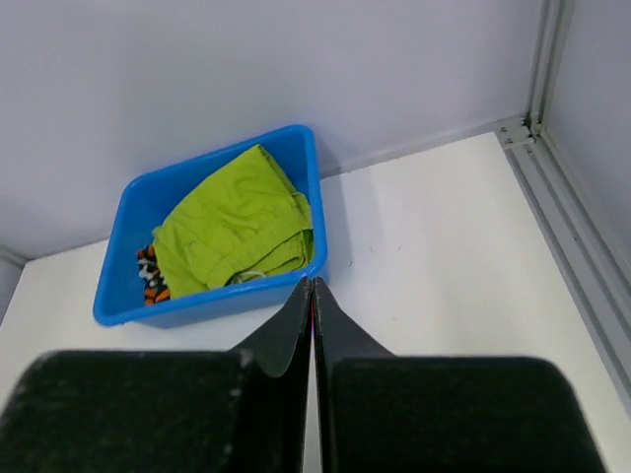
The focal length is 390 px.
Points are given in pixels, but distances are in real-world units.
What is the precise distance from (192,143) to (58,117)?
0.213m

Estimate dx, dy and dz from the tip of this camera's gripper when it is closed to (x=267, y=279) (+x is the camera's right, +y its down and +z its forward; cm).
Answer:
(-6.5, 4.1, 38.0)

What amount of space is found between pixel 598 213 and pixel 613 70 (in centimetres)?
20.1

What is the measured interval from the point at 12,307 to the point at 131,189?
440 millimetres

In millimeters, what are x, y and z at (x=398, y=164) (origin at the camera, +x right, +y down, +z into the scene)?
(152, -134, 720)

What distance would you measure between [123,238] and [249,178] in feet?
0.824

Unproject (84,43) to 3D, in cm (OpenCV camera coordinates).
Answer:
(-32.6, -26.9, 53.5)

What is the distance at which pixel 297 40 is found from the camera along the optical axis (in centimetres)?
55.8

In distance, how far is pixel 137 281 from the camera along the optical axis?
690 mm

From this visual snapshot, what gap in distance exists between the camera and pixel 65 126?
644 millimetres

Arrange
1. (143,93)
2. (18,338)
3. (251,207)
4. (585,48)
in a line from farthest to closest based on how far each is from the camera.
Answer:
(18,338) → (251,207) → (143,93) → (585,48)

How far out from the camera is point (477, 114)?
692mm

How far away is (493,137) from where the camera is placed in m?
0.682

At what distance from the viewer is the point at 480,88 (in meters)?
0.646

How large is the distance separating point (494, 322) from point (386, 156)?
0.363 m

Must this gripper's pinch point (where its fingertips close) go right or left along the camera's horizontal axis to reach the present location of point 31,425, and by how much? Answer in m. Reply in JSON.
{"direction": "left", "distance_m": 0.020}

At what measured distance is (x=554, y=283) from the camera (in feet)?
1.714

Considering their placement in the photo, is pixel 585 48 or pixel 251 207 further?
pixel 251 207

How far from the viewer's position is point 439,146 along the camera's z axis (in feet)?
2.339

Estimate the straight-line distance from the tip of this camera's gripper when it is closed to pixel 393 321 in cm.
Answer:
44.3

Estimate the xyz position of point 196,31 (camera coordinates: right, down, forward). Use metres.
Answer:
(-0.168, -0.286, 0.534)

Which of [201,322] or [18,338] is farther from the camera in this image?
[18,338]

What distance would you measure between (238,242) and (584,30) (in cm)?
58.3

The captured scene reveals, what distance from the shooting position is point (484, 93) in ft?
2.145

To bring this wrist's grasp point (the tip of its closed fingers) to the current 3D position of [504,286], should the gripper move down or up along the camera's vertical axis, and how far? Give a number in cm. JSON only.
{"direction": "down", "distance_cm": 5.3}

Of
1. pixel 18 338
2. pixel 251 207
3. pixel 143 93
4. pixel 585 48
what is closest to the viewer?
pixel 585 48

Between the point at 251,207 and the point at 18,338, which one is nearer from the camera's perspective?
the point at 251,207
